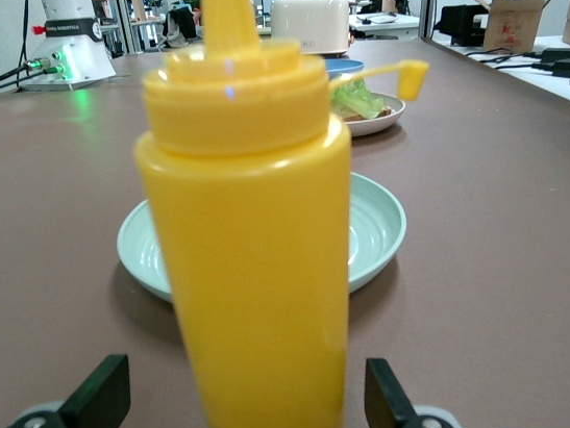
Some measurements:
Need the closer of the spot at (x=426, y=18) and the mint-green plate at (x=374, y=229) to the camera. mint-green plate at (x=374, y=229)
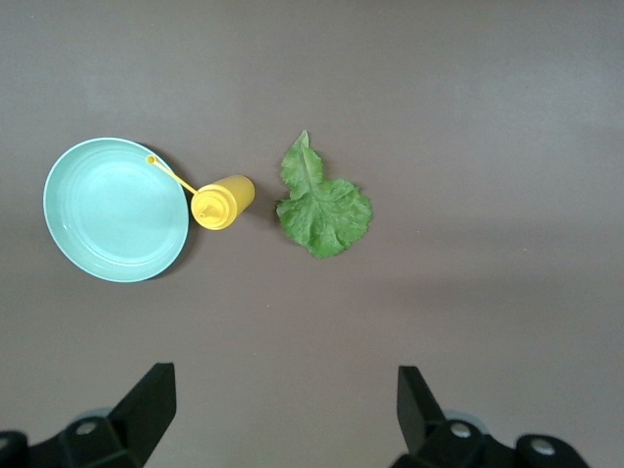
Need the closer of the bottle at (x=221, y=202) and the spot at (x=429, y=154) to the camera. bottle at (x=221, y=202)
